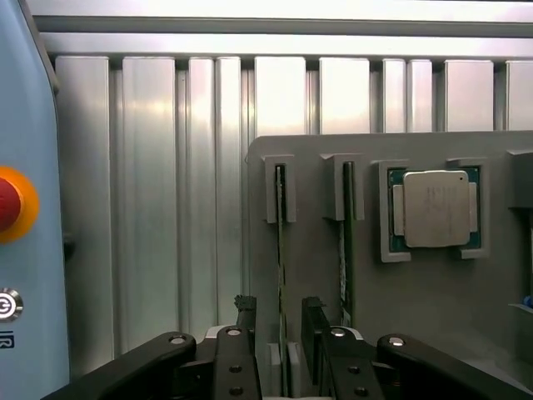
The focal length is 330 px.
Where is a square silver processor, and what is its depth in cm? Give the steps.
Location: (435, 208)
Endpoints: (436, 171), (436, 247)
Size in the image = 247 - 171 = 76 px
Physical size ~ 4.3 cm
Distance from the camera = focal length * physical size / size in the image = 330 * 4.3 / 76 = 18.7 cm
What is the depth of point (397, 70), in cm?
20.4
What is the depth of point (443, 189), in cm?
18.4
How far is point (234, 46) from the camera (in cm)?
19.9
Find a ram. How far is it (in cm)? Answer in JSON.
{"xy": [281, 250], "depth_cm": 17.6}
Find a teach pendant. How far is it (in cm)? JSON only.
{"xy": [33, 208], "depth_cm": 15.7}
